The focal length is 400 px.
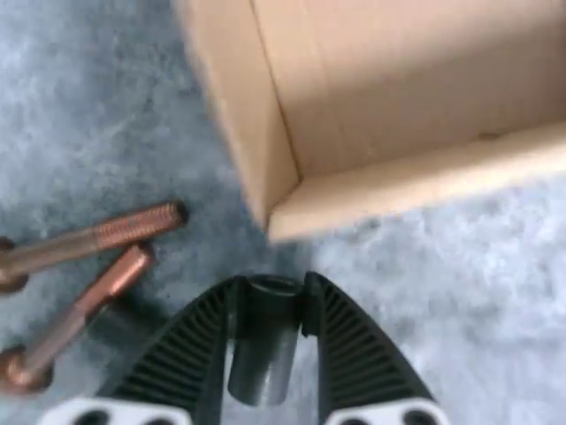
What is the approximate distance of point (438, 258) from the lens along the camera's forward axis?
4.82 inches

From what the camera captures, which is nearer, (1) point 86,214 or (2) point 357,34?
(2) point 357,34

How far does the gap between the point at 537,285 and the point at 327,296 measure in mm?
62

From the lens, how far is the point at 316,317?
113 millimetres

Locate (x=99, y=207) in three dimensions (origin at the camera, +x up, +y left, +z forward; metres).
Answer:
(0.002, 0.069, 0.142)

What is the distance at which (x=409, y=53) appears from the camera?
0.119m

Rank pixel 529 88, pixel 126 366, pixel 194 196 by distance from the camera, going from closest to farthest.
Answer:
pixel 126 366
pixel 529 88
pixel 194 196

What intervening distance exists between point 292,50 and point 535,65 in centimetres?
7.0

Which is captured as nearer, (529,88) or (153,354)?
(153,354)

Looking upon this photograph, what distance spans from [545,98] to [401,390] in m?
0.091

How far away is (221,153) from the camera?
13.0 centimetres

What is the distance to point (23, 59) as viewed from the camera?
13.8 cm

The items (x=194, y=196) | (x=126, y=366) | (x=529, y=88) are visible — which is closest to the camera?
(x=126, y=366)

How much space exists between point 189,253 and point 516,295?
0.105 metres

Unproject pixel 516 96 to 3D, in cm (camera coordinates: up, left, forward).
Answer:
(3.3, -6.4, 11.5)

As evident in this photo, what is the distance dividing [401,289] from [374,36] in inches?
3.06

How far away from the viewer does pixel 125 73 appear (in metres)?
0.132

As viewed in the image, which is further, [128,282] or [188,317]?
[128,282]

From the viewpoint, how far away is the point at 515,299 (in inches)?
4.73

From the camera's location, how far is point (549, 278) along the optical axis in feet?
0.385

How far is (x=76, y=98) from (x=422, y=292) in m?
0.132

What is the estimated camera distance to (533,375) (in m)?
0.123

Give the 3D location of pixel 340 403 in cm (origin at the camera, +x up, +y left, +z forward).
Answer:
(-3.8, -0.9, 7.9)
